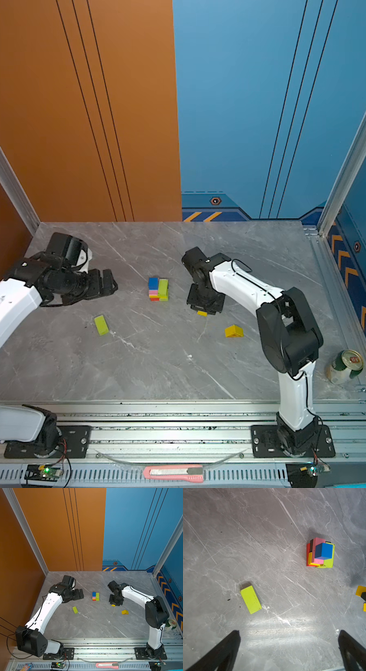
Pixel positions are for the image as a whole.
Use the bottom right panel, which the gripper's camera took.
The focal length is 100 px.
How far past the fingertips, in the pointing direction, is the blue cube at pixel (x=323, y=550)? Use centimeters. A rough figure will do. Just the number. 17
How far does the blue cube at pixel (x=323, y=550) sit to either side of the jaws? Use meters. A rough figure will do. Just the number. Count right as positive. 0.08
